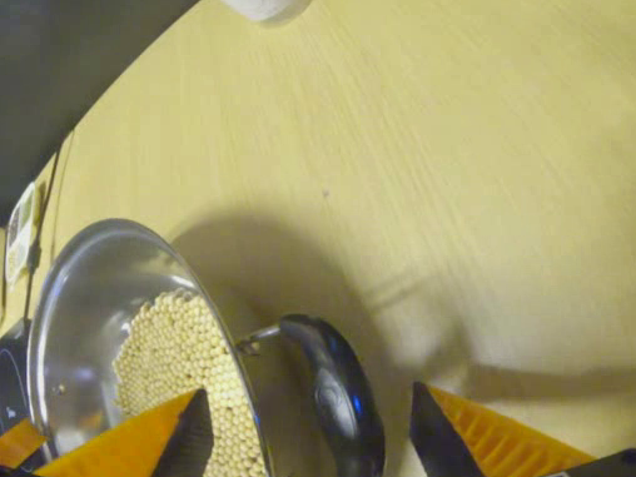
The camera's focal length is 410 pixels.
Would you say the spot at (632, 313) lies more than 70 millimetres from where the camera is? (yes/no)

yes

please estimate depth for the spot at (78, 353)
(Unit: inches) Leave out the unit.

11.1

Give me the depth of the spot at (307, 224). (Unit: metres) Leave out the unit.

0.226

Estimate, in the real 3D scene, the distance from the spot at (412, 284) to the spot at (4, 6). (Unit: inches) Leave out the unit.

20.6

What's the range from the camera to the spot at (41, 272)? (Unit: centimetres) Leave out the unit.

46.8

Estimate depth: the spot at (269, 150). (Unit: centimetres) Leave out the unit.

25.8

